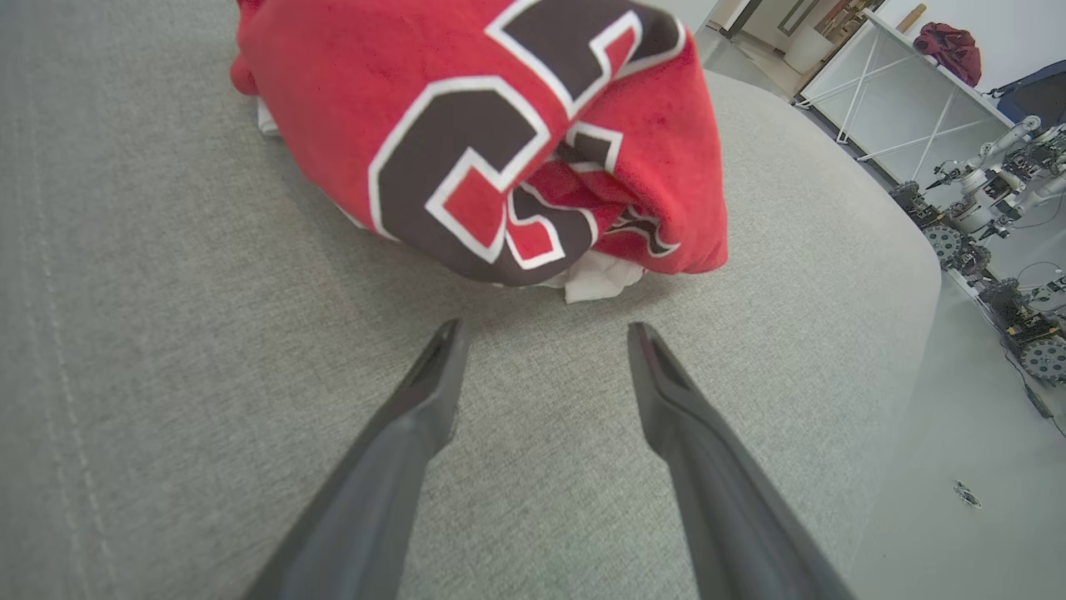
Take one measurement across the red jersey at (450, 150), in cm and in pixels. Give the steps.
True size ≈ 13.9 cm
Edges: (290, 150), (719, 150)
Apparent size = 719 − 290 = 429 px
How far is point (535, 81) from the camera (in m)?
0.098
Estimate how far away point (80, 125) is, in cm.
15.4
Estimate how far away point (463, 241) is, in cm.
10.5
